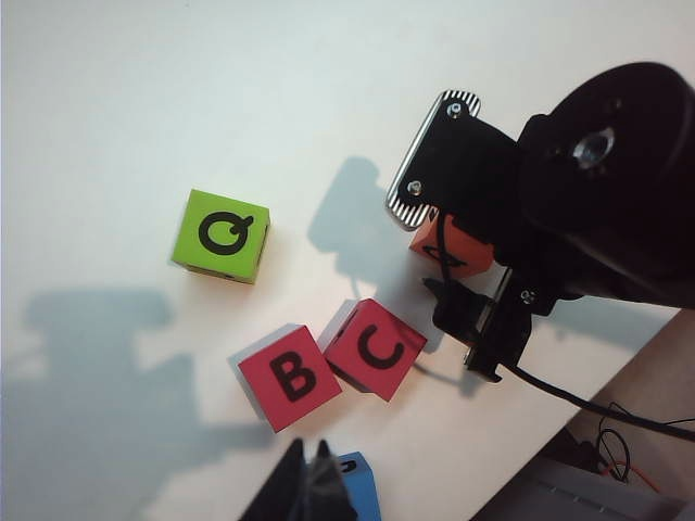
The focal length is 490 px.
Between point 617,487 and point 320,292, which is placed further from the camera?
point 617,487

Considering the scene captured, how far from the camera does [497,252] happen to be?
26.0 centimetres

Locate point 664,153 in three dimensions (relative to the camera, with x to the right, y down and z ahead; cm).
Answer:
(8.7, -3.1, 14.1)

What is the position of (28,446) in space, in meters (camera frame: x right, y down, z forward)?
(-0.225, 0.127, 0.338)

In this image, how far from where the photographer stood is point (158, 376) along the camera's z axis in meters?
0.356

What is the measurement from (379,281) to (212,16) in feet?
0.821

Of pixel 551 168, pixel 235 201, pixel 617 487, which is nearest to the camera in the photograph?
pixel 551 168

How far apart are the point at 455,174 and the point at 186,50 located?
0.265 metres

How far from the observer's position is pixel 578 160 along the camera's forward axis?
16.8 centimetres

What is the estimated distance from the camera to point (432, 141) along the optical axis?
241 mm

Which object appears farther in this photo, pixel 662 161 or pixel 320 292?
pixel 320 292

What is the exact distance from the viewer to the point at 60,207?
361mm

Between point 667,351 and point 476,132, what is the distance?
120.7cm

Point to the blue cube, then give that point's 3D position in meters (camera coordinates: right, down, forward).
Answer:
[355, 484], at (-0.001, 0.143, 0.317)

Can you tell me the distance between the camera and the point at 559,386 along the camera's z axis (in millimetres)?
400

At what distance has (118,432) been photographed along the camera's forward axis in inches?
13.69

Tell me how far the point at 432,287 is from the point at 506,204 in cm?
10.0

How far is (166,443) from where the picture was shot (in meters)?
0.351
